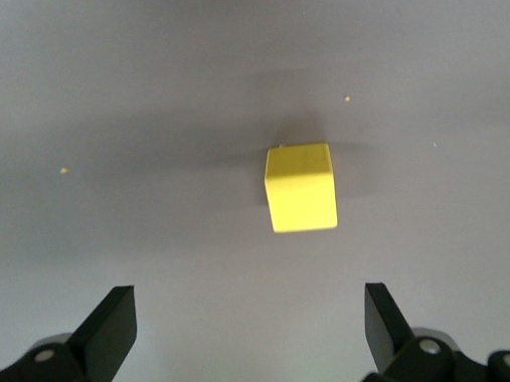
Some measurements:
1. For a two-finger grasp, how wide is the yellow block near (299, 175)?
Roughly 4.9 cm
